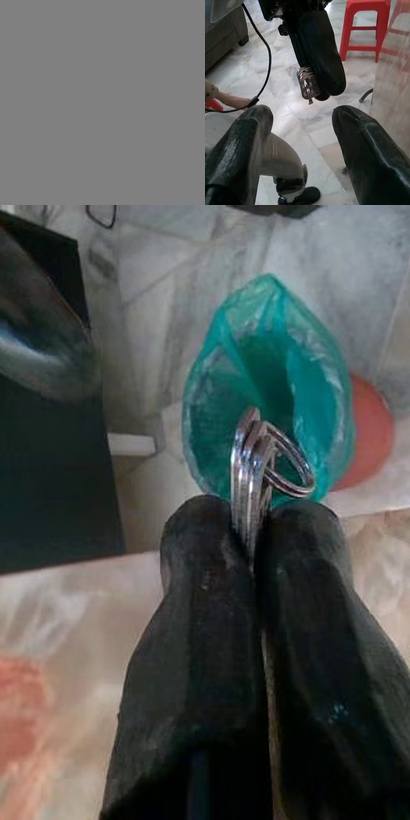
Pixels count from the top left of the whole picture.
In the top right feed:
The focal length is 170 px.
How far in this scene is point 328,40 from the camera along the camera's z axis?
12.9 centimetres

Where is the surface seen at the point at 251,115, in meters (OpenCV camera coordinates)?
(-0.026, 0.006, 0.078)

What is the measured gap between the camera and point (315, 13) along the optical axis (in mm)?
130

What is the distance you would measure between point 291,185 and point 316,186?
386mm

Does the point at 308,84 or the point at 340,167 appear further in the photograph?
the point at 340,167

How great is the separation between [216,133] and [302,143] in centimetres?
71.4

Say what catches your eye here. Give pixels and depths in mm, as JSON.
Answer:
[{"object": "marble floor", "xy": [290, 85], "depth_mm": 1259}]

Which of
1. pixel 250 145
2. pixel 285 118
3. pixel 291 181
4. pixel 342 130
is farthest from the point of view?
pixel 285 118

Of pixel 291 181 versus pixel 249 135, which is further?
pixel 291 181

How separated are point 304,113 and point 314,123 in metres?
0.102

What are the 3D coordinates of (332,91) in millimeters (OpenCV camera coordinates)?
(18, -8, 128)

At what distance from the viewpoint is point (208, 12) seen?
11.5 cm

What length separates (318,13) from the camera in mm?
131

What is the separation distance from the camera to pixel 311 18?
12.8 centimetres

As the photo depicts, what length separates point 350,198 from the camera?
0.749 m

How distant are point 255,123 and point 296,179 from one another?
42.3 cm

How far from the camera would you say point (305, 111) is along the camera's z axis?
3.575 ft

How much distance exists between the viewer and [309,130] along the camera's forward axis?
3.280 ft
